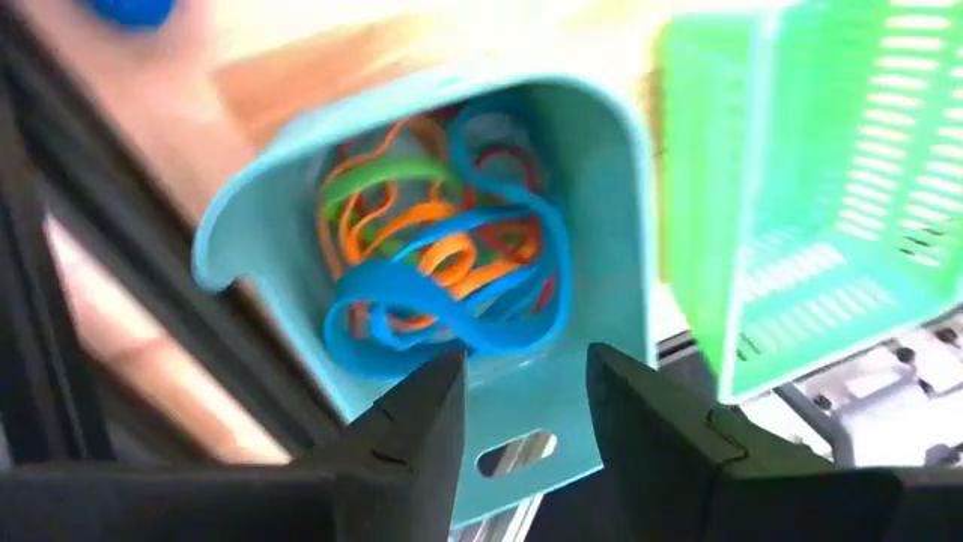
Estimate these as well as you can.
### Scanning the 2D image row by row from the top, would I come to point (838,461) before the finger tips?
no

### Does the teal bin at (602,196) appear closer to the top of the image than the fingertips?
yes

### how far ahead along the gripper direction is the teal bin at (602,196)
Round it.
4 cm

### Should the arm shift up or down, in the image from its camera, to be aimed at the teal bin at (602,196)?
up

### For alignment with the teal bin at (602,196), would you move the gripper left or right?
right

